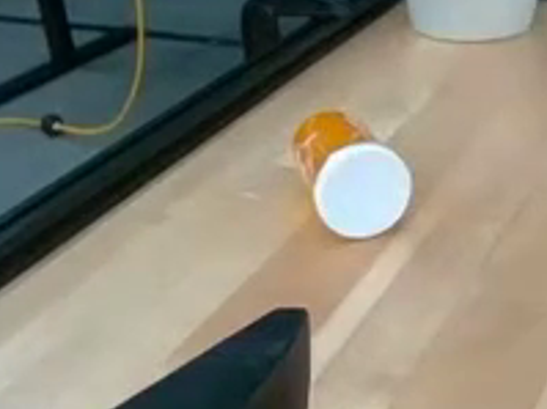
depth from camera for point (476, 317)
1) 20.8 cm
2) 35.8 cm
3) 12.1 cm
4) 61.5 cm
2

So how far away from us is point (320, 349) in this picture?
1) 3.9 cm
2) 8.1 cm
3) 16.9 cm
4) 35.2 cm
4

the camera and point (39, 311) less than 90 cm apart?
1) Yes
2) No
1

